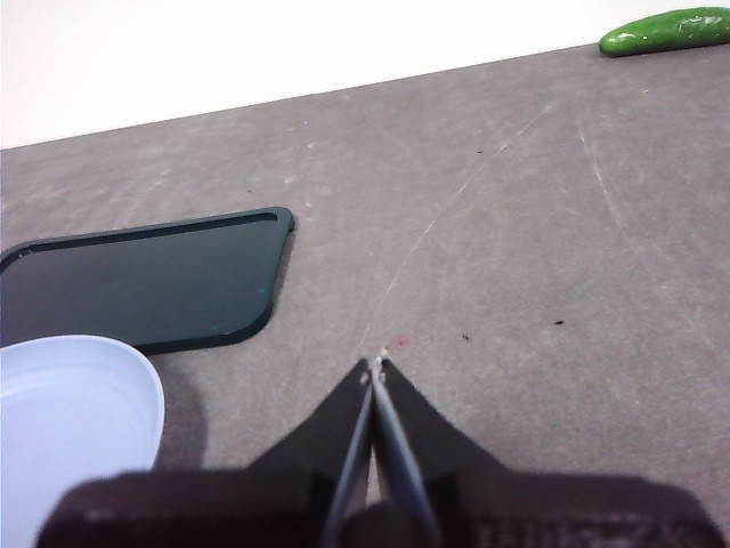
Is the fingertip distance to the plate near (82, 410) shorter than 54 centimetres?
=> yep
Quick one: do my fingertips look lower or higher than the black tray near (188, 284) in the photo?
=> lower
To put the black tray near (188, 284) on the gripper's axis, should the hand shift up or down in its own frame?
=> down
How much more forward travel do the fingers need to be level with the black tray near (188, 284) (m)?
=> about 0.242 metres
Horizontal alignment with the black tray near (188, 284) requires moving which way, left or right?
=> left
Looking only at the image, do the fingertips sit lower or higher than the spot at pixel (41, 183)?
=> lower
